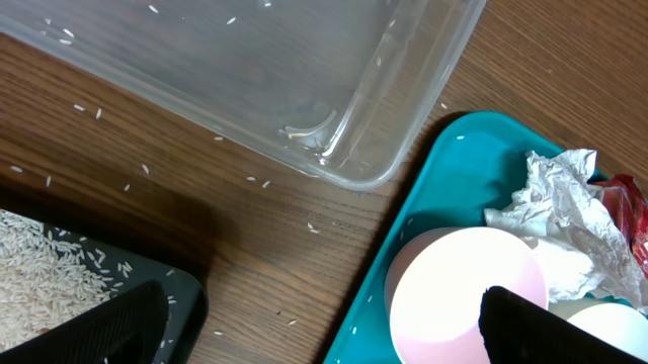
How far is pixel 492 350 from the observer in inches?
3.50

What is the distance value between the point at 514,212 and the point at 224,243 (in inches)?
8.62

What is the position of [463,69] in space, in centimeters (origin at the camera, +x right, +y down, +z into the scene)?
(10.9, -9.0, 25.8)

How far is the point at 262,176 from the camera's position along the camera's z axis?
239mm

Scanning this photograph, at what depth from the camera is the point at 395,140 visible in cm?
15.0

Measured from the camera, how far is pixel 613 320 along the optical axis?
0.810ft

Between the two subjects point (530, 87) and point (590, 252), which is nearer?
point (590, 252)

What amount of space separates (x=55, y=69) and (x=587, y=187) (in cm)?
38.8

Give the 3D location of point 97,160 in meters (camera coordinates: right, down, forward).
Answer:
(-0.151, -0.015, 0.217)

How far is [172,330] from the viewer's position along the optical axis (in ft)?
0.774

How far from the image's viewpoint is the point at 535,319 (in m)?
0.073

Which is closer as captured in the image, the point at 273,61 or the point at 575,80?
the point at 273,61

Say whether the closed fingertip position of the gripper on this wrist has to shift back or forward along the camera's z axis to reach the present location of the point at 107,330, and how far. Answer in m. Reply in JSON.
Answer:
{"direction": "back", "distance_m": 0.025}

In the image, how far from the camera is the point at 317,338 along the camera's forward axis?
0.261 metres

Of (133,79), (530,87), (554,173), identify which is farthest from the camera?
(530,87)

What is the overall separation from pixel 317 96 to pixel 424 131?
0.089 metres

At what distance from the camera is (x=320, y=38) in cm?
23.1

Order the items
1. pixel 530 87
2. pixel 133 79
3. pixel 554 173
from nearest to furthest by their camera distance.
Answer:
1. pixel 133 79
2. pixel 554 173
3. pixel 530 87

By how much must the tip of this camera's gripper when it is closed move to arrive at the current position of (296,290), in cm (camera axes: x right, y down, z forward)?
(-2.1, 4.9, 15.8)

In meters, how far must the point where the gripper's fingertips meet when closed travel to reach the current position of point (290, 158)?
0.154

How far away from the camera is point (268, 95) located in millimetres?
230

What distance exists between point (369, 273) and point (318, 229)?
0.166 ft

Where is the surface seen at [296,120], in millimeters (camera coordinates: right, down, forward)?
(-20, -44, 235)

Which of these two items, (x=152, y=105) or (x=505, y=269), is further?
(x=505, y=269)

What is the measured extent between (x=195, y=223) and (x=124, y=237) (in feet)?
0.159

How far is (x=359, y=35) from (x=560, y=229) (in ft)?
0.680

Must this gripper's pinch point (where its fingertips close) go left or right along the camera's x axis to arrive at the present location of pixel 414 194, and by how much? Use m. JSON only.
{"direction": "right", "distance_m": 0.068}
